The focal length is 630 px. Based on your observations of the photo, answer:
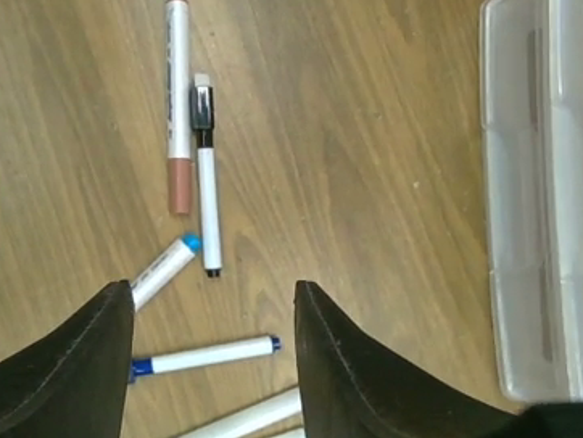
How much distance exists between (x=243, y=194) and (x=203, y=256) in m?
0.04

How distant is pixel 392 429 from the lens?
68mm

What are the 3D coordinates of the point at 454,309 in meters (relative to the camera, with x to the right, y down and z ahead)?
(0.094, 0.053, 0.377)

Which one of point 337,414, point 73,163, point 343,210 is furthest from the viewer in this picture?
point 343,210

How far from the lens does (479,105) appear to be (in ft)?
1.24

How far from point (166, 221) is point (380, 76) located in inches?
5.84

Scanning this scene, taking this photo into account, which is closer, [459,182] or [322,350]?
[322,350]

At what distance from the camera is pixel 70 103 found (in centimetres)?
34.1

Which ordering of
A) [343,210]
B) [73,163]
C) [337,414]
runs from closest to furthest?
[337,414], [73,163], [343,210]

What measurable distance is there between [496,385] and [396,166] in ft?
0.46

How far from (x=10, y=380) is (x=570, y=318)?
279 millimetres

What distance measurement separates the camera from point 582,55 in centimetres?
29.1

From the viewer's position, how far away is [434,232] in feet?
1.23

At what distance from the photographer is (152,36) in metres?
0.35

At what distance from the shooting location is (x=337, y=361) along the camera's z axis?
9.6 centimetres

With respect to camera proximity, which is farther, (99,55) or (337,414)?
(99,55)

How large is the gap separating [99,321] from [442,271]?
288 millimetres

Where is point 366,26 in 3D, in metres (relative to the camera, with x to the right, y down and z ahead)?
(0.043, -0.111, 0.368)

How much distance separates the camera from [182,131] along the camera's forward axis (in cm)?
34.1

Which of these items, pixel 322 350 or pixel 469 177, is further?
pixel 469 177

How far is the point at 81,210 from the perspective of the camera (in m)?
0.34

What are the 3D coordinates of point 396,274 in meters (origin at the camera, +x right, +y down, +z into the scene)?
(0.060, 0.032, 0.371)

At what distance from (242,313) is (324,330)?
0.25 metres
